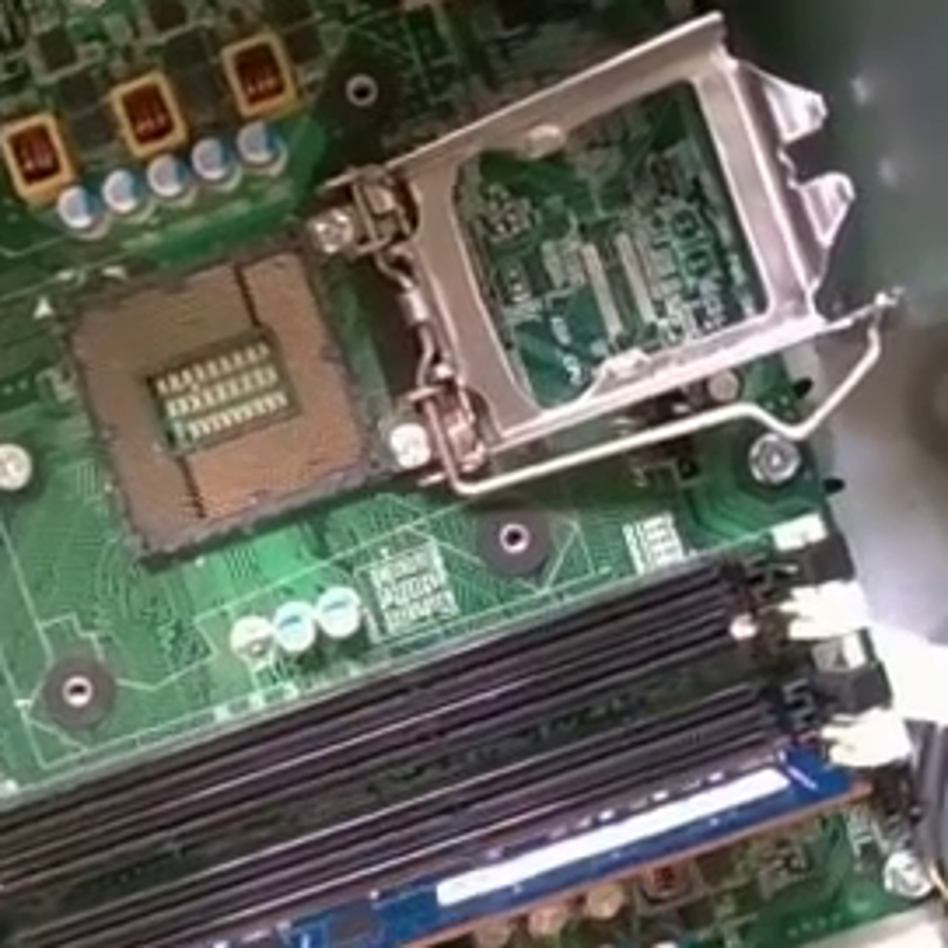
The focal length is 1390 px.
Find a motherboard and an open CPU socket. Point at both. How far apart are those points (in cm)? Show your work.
Motherboard: pixel (71, 648), depth: about 22.6 cm
Open CPU socket: pixel (215, 393), depth: about 22.2 cm
Offset across the image: about 4.7 cm
Depth offset = 22.6 - 22.2 = 0.4 cm
Straight-line distance = sqrt(offset across the image^2 + depth offset^2) = sqrt(4.7^2 + 0.4^2) = 4.7 cm
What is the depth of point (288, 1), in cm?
21.7
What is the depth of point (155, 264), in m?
0.221
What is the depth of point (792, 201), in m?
0.194
